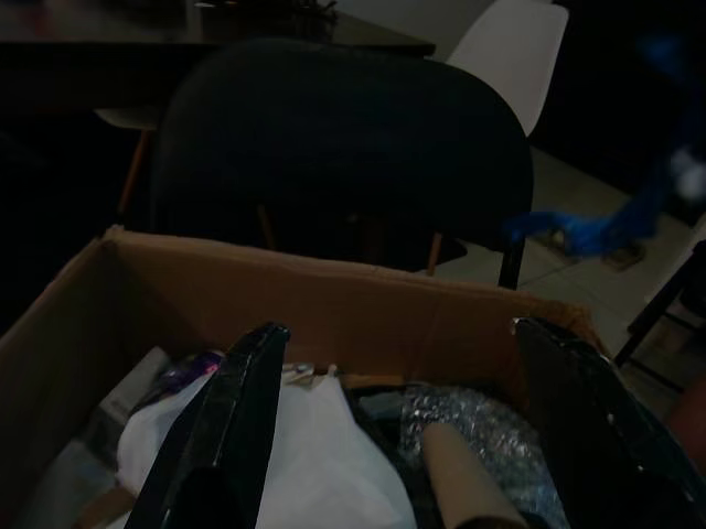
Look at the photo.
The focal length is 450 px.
the point at (360, 72) vs the point at (227, 435) farther: point at (360, 72)
the point at (517, 142) distance from viewpoint (cm): 51.5
the point at (274, 168) distance from lens (cm): 50.4
